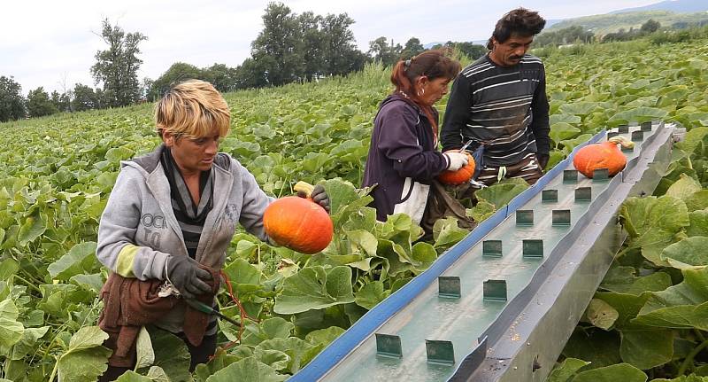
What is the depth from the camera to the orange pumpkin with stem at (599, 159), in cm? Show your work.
Edges: (573, 165), (633, 146)
True span across the view ≈ 25.3 cm
Span in pixels = sqrt((633 - 573)^2 + (165 - 146)^2) = 63 px
Focal length ≈ 650 px
Distance from the camera = focal length * true span / span in pixels = 650 * 25.3 / 63 = 261.0 cm
